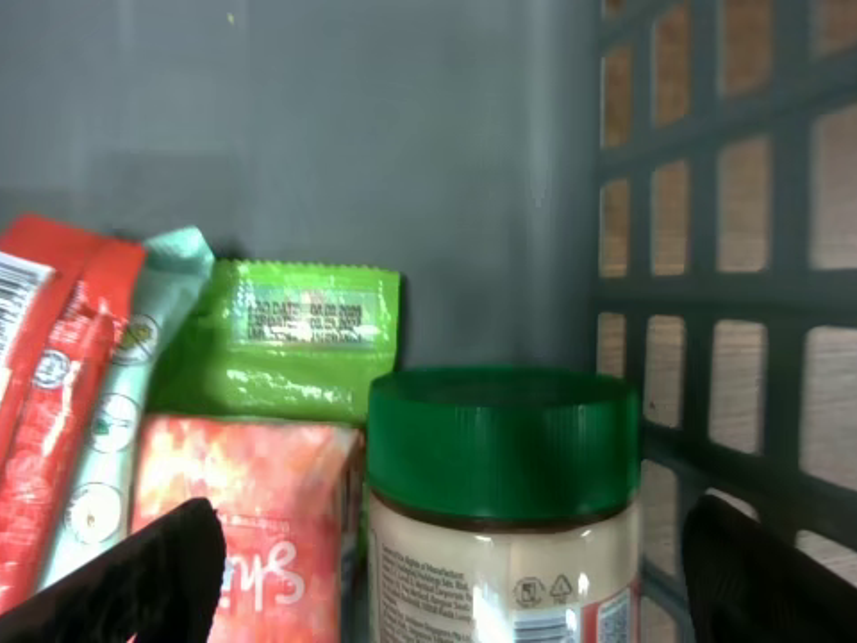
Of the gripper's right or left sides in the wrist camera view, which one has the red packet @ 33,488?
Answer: Left
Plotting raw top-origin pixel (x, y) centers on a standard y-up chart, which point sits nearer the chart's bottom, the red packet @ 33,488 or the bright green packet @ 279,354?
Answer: The bright green packet
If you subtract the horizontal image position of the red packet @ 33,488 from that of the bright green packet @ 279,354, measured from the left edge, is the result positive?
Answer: Yes
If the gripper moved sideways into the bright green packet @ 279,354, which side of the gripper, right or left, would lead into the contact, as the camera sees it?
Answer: Left
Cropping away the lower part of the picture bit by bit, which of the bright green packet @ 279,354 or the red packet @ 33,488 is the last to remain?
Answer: The bright green packet
